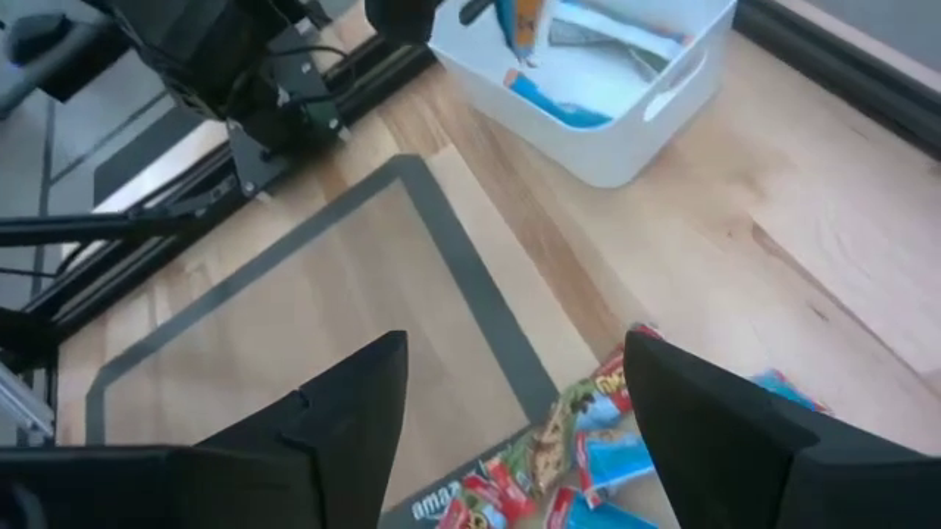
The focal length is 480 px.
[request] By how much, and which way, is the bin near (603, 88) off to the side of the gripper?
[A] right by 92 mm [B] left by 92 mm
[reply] [A]
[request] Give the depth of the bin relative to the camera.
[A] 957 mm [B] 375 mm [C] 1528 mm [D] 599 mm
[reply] [B]
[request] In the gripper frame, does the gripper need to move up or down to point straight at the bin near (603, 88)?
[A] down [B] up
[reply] [B]
